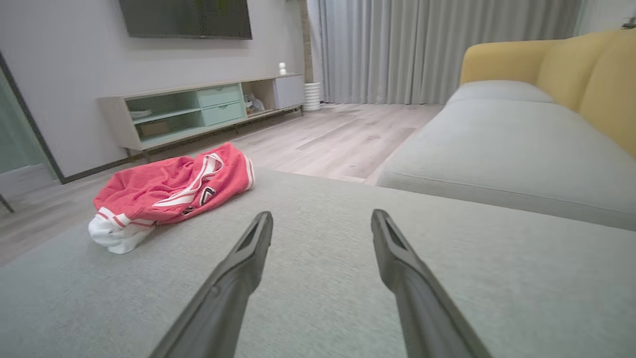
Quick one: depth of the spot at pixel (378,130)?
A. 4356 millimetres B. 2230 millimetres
B
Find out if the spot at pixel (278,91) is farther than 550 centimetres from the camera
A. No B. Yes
A
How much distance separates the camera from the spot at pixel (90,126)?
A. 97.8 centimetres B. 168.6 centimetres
B
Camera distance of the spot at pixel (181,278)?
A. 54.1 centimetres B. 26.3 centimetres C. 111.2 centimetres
B
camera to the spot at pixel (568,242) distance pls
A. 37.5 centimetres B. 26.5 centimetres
B
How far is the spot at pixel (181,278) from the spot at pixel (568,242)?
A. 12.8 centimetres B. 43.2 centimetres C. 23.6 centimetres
B
